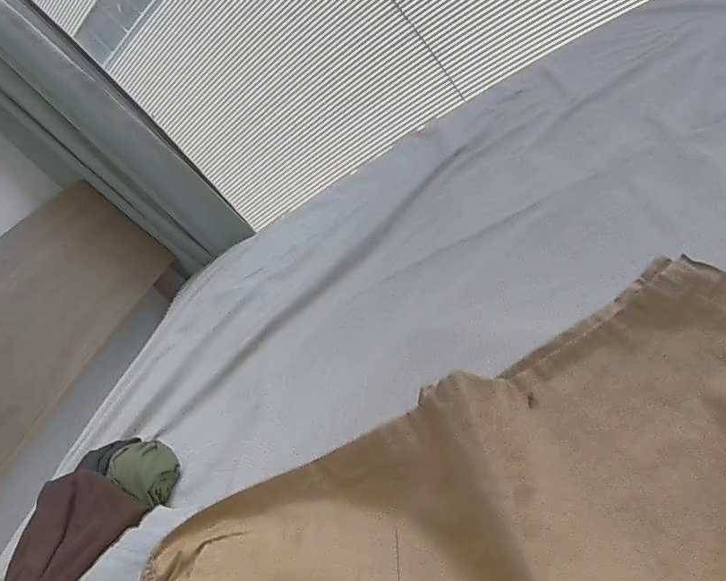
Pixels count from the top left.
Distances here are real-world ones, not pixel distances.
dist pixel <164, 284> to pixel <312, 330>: 964 millimeters
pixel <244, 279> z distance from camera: 956 millimeters
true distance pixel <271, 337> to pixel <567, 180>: 396 millimeters
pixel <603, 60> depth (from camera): 712 millimeters
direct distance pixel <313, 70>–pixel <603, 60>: 701 millimeters
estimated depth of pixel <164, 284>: 1350 millimeters
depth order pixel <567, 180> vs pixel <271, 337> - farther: pixel <271, 337>
